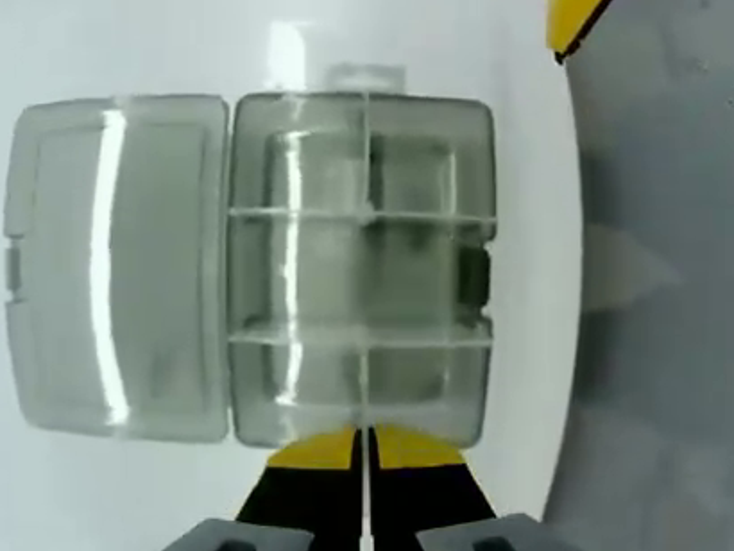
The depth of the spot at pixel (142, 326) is 16 cm.
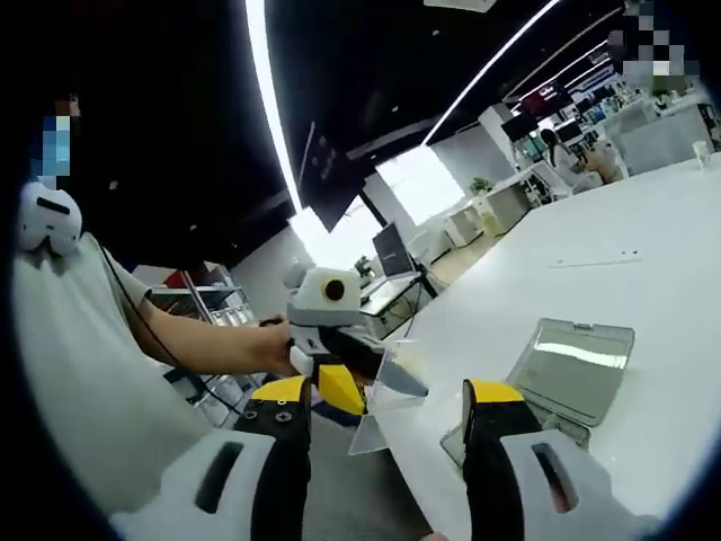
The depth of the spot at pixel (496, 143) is 466 cm.
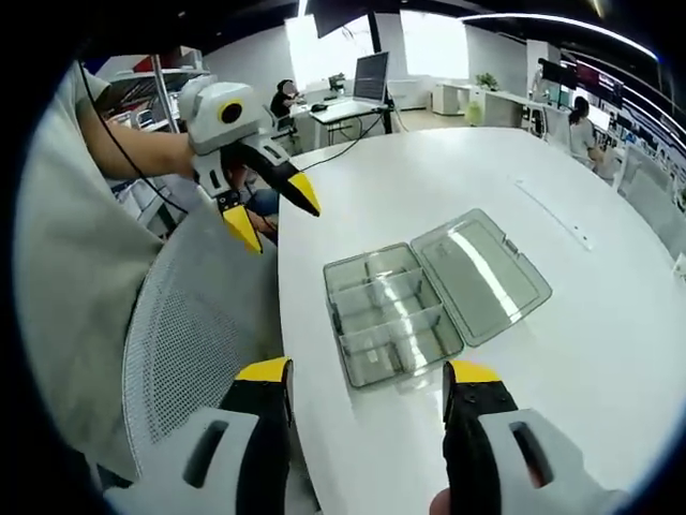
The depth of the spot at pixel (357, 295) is 26 cm.
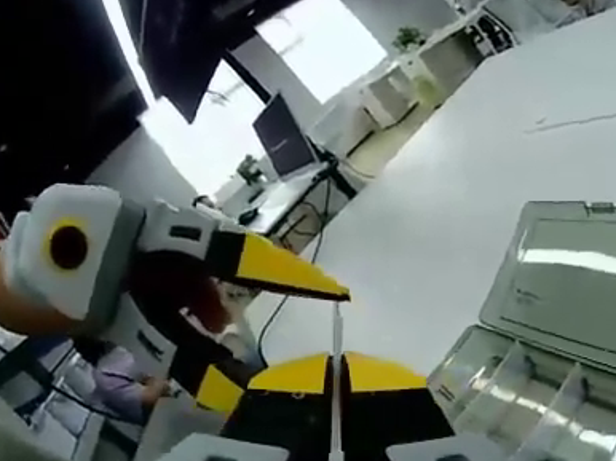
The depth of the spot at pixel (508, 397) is 20 cm.
